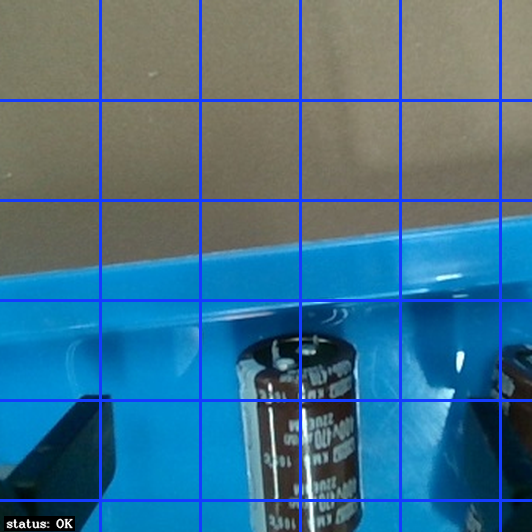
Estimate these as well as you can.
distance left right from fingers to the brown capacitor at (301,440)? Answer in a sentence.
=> Compared with the fingertips, the brown capacitor at (301,440) sits off to the side by 0.4 centimetres right.
